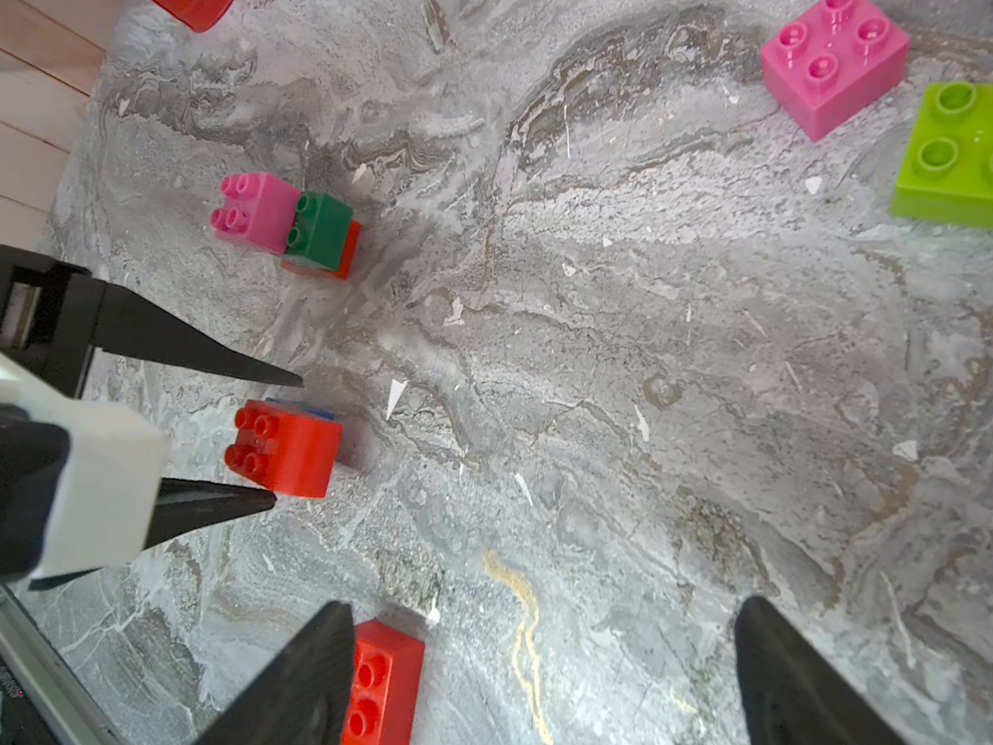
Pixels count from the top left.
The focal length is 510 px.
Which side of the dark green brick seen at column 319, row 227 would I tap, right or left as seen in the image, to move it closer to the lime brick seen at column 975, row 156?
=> left
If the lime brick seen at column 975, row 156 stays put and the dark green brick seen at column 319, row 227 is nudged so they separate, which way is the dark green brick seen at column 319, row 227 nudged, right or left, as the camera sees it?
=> left
